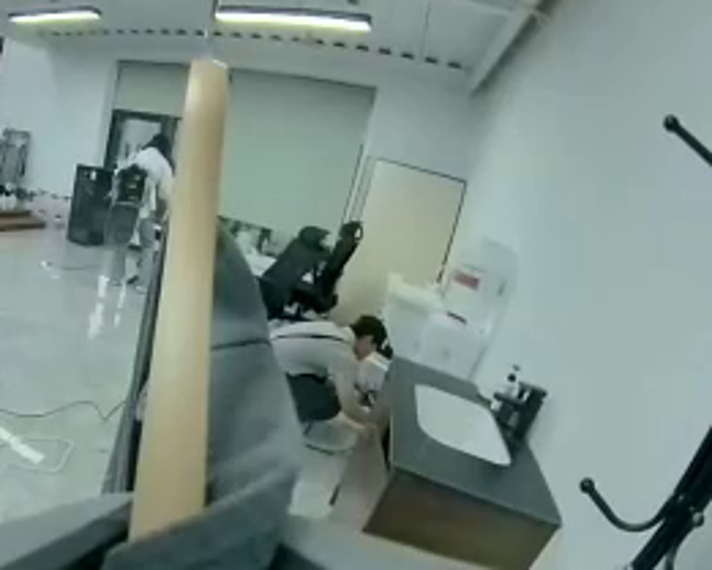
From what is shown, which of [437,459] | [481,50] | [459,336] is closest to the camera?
[437,459]

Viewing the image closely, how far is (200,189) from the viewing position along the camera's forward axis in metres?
0.106

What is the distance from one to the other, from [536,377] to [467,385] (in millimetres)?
285

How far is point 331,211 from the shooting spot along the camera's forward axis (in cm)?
453.4

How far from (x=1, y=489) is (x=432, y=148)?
449.2cm

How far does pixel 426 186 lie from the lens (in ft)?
13.910

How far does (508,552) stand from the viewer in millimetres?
1043

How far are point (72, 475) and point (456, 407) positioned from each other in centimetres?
149.0

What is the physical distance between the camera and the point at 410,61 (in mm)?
4298

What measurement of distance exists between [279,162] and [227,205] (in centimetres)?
77.0

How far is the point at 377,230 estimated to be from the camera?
4252mm

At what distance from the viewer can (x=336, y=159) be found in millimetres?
4471

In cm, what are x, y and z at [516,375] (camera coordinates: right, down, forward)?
(58.6, 31.2, 155.6)

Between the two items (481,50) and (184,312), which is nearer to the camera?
(184,312)

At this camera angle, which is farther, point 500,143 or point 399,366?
point 500,143

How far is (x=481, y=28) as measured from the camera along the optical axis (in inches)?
128.12

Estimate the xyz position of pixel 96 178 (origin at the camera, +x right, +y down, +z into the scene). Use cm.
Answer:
(-299.1, -133.9, 414.3)

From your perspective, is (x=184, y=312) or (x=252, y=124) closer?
(x=184, y=312)

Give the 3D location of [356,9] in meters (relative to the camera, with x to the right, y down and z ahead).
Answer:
(0.163, -2.337, 3.314)

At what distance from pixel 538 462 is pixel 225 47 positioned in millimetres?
4783

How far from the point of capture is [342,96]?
14.439 feet

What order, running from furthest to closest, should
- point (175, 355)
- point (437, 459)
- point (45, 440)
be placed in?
1. point (45, 440)
2. point (437, 459)
3. point (175, 355)

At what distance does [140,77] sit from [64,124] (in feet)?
4.055
